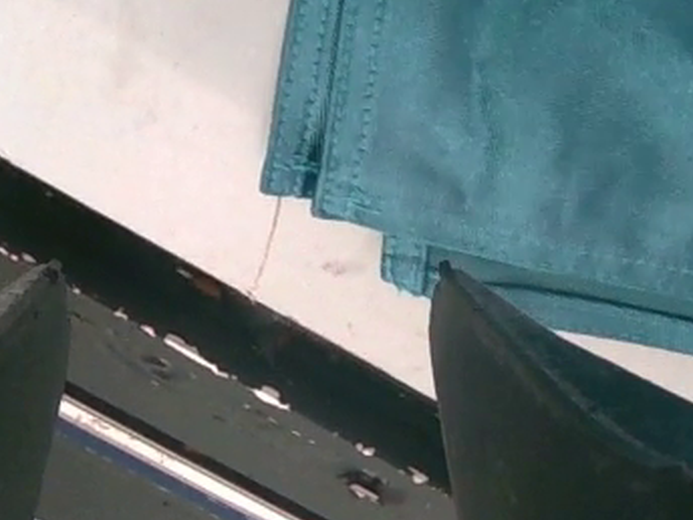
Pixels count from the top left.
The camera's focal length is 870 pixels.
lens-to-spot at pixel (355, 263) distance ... 20.3 centimeters
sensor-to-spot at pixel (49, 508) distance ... 29.8 centimeters
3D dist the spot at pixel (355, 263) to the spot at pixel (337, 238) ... 0.8 centimeters
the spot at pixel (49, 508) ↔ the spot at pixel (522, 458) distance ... 23.7 centimeters
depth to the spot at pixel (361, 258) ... 20.1 centimeters
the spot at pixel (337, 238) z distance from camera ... 19.9 centimeters
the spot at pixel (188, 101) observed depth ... 17.9 centimeters
